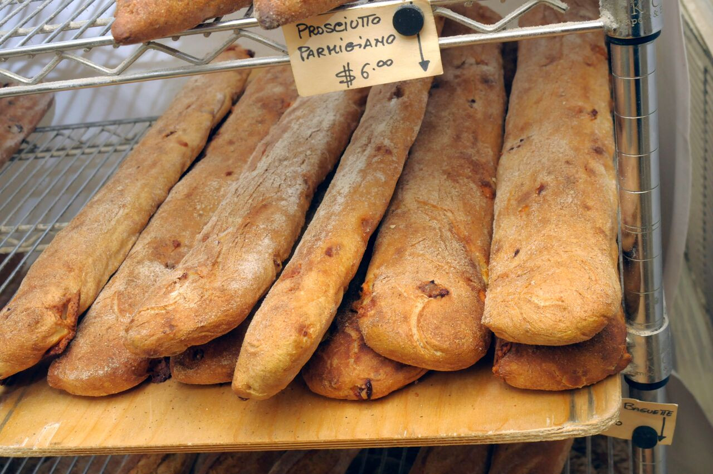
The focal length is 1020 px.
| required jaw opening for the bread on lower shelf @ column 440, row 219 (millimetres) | 93 |
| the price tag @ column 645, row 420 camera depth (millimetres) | 955 |
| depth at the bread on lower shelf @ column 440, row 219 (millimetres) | 942 |
